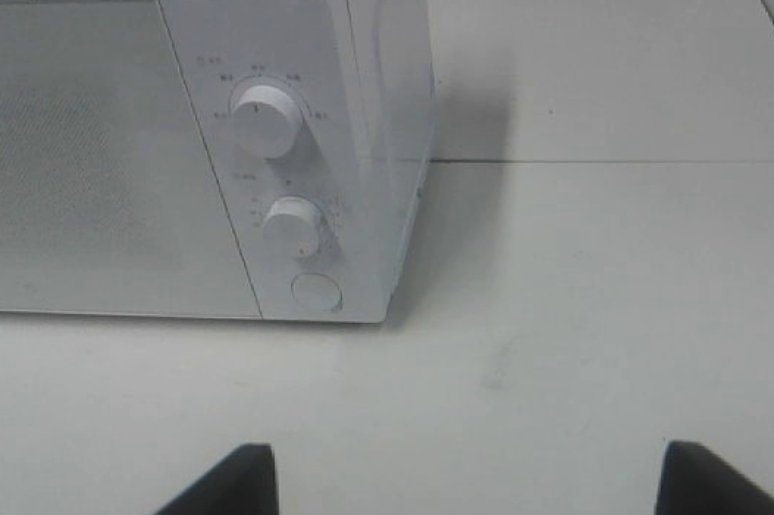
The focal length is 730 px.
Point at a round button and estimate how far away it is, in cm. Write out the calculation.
Location: (265, 112)
Edges: (250, 152), (280, 90)
Size in the image = sqrt((280 - 250)^2 + (152 - 90)^2) = 69 px
Physical size ≈ 4.0 cm
Depth = focal length * physical size / size in the image = 730 * 4.0 / 69 = 42.3 cm
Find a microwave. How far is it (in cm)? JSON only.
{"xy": [213, 143], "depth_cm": 44.6}
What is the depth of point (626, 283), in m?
0.58
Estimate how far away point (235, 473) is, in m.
0.10
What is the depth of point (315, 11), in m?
0.38
